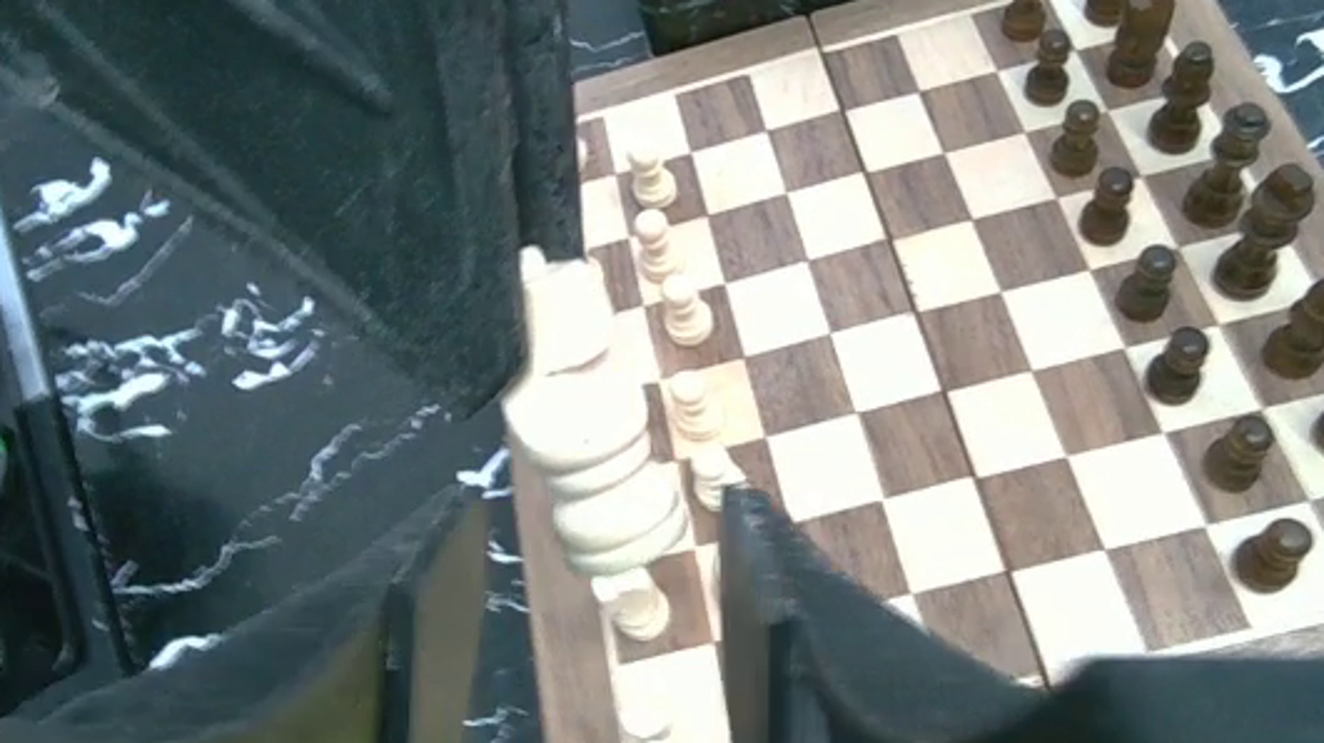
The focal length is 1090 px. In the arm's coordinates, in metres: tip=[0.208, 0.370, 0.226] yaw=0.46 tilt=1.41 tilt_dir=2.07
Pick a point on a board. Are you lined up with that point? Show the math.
Board: at (926, 360)
Where the gripper would land if lowered straight down: (595, 510)
Gap right in the picture ≈ 0.061 m
Gap up in the picture ≈ 0.124 m
Picture right, in the arm's axes = (cos(yaw), sin(yaw)) = (cos(0.46), sin(0.46)) = (0.896, 0.444)
Picture up, in the arm's axes = (-sin(yaw), cos(yaw)) = (-0.444, 0.896)
Move = gap right · picture right + gap up · picture up = 0.061 · (0.896, 0.444) + 0.124 · (-0.444, 0.896) = (0.000, 0.138) m
Target = tip + move = (0.208, 0.370) + (0.000, 0.138) = (0.208, 0.508) m
Distance to move = √(0.000² + 0.138²) = 0.138 m
Lined up (within 0.02 m)? 0.138 ≥ 0.02, so no
